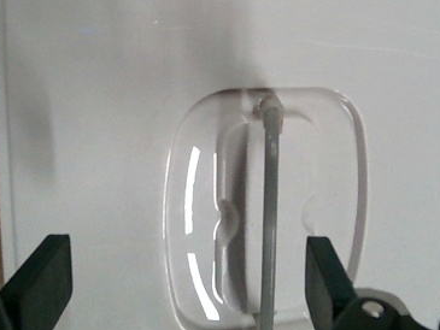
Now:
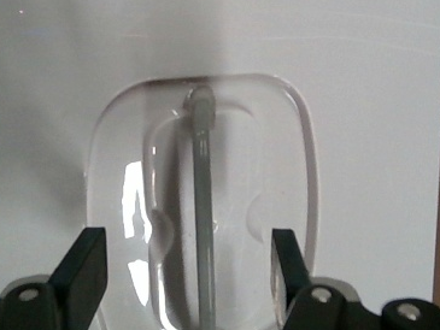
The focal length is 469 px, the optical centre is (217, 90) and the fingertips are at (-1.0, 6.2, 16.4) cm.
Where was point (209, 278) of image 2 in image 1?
[270, 264]
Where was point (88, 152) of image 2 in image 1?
[171, 148]
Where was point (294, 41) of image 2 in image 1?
[353, 60]
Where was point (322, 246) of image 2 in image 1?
[367, 249]
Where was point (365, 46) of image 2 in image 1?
[418, 65]
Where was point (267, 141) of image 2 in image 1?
[324, 147]
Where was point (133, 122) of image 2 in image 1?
[210, 124]
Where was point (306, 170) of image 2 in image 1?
[358, 175]
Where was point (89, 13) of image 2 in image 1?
[178, 31]
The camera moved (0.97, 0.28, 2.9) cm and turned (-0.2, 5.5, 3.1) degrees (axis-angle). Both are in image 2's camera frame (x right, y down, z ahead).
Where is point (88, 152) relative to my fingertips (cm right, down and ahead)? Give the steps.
Match in image 1: (171, 148)
Lens distortion: small
Corrected for the turn = (171, 148) rotated by (0.2, -5.5, -3.1) degrees = (128, 151)
Shift in x = 128 - 88 = 40 px
Pixels from centre = 128 - 217 = -89 px
Depth = (focal length * move right - pixels from centre * move ahead) / shift = (469 * 0.97 - (-89) * 2.9) / 40 = (454.93 - (-258.1)) / 40 = 713.03 / 40 = 17.8 cm
Right of the camera = (x - centre x) * depth / focal length = (88 - 217) * 17.8 / 469 = -4.9 cm
Down from the camera = (y - centre y) * depth / focal length = (152 - 90) * 17.8 / 469 = 2.4 cm
From the fingertips = (right, down, depth) - fingertips = (-4.9, 2.4, 17.8) - (-1.0, 6.2, 16.4) = (-3.9, -3.8, 1.4) cm
Between the fingers? no
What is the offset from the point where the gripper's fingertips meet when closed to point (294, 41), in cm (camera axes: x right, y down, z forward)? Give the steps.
Match in image 1: (353, 60)
Lens distortion: small
Corrected for the turn = (353, 60) rotated by (0.2, -5.5, -3.1) degrees = (304, 53)
Shift in y = 53 - 41 = 12 px
Pixels from centre = 53 - 90 = -37 px
Depth = (focal length * move down - pixels from centre * move ahead) / shift = (469 * 0.28 - (-37) * 2.9) / 12 = (131.32 - (-107.3)) / 12 = 238.62 / 12 = 19.9 cm
Right of the camera = (x - centre x) * depth / focal length = (294 - 217) * 19.9 / 469 = 3.3 cm
Down from the camera = (y - centre y) * depth / focal length = (41 - 90) * 19.9 / 469 = -2.1 cm
From the fingertips = (right, down, depth) - fingertips = (3.3, -2.1, 19.9) - (-1.0, 6.2, 16.4) = (4.3, -8.3, 3.5) cm
Between the fingers? no
